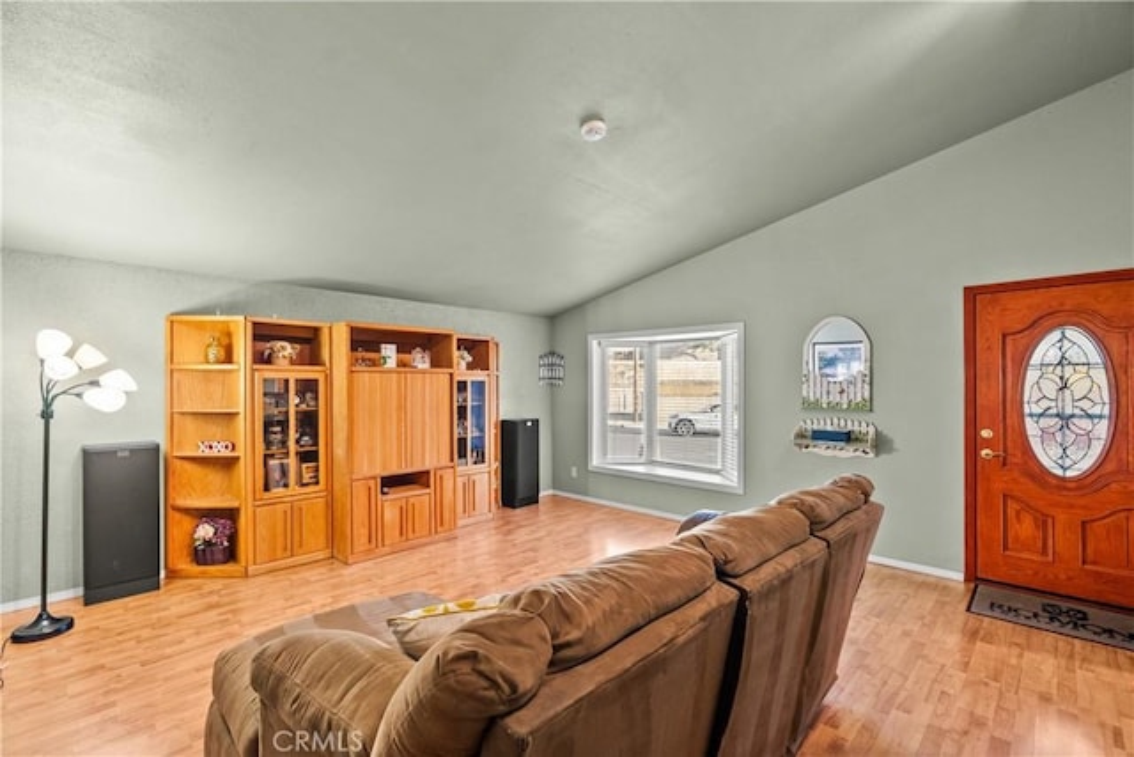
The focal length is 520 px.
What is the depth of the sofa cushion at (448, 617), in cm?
138.4
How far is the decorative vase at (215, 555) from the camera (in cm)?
383.8
